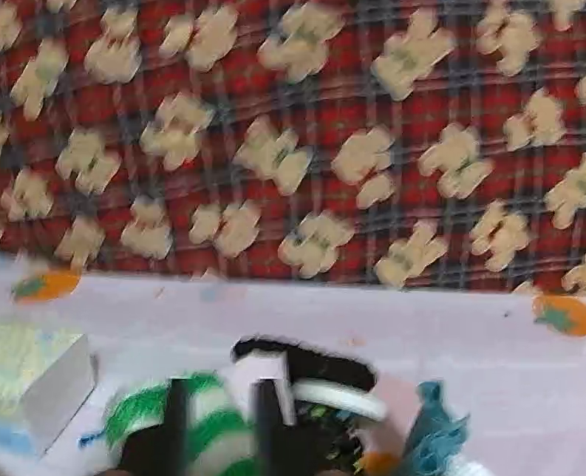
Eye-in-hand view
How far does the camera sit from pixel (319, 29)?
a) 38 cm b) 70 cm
a)

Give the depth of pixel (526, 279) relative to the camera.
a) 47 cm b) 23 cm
a)

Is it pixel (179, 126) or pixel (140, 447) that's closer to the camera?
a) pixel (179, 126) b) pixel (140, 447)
b)

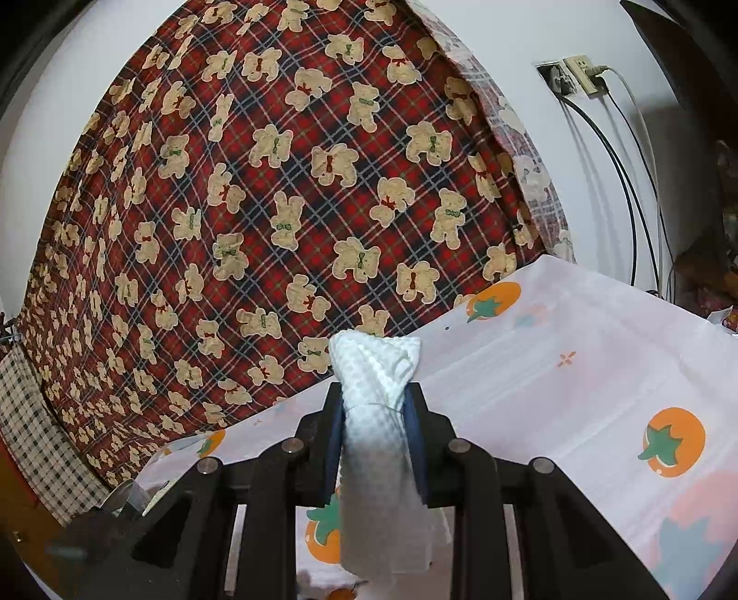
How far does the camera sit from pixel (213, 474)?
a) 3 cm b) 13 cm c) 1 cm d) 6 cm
d)

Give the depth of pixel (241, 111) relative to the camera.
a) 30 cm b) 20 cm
a)

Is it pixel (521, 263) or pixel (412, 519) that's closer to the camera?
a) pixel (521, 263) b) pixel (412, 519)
b)

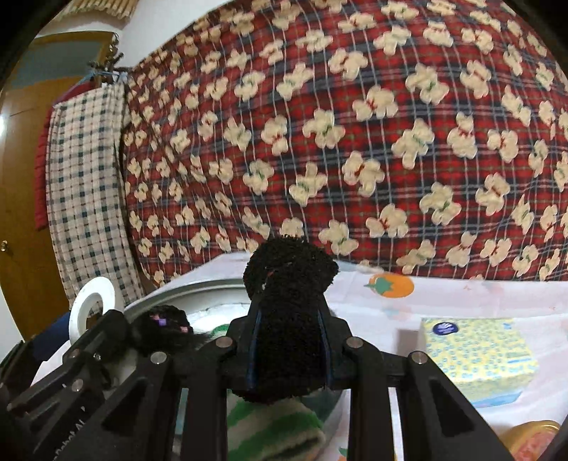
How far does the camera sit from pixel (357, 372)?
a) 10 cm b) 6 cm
b)

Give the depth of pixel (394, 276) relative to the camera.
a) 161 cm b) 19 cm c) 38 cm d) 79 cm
c)

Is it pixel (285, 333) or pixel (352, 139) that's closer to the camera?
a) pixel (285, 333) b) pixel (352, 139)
a)

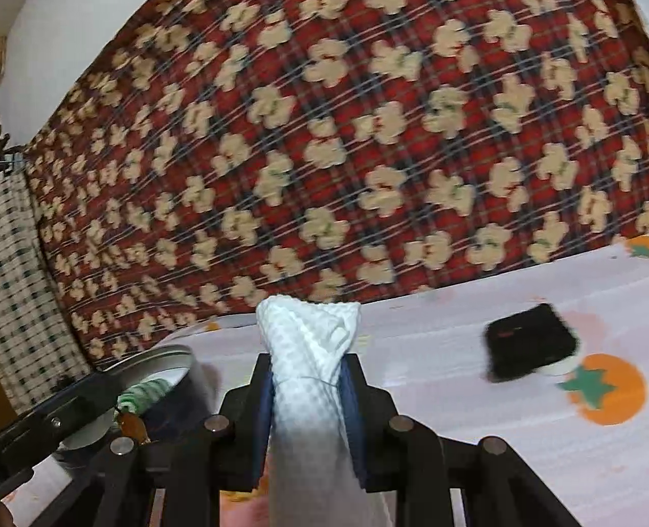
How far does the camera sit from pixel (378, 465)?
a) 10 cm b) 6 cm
b)

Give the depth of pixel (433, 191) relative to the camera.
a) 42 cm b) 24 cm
a)

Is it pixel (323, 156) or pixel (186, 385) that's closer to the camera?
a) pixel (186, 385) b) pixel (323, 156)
a)

